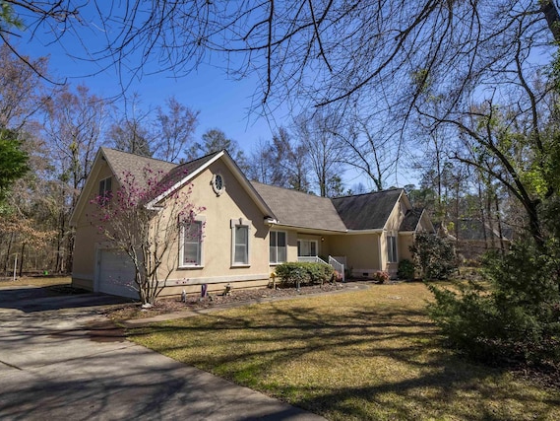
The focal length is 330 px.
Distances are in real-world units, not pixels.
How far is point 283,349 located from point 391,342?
92.4 inches

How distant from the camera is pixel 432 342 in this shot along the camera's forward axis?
7.01 meters

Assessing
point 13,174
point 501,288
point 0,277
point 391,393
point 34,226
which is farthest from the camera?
point 34,226

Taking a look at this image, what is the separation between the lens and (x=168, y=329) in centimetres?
810

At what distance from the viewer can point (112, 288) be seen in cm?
1370

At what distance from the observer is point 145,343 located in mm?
6908

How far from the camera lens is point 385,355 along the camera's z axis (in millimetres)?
6134

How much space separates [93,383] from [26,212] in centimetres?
2812

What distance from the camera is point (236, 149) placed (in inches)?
1514

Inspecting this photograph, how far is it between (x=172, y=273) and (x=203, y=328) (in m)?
4.87

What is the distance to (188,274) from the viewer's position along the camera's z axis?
12942 mm

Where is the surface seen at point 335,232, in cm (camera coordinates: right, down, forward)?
(360, 142, 2190)

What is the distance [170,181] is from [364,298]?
352 inches

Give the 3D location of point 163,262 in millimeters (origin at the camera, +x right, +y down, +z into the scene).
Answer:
(-4327, 1941, 12243)

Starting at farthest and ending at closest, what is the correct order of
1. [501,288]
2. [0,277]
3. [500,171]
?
[0,277] > [500,171] > [501,288]

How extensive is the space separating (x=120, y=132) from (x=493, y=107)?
2841cm

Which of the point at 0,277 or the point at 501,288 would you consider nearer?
the point at 501,288

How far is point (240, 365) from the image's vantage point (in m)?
5.52

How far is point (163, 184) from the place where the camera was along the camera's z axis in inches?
466

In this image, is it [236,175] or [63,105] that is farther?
[63,105]

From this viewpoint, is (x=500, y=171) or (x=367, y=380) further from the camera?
(x=500, y=171)

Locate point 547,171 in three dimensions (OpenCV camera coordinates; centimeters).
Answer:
(556, -82, 706)

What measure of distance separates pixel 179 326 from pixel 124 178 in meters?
7.11
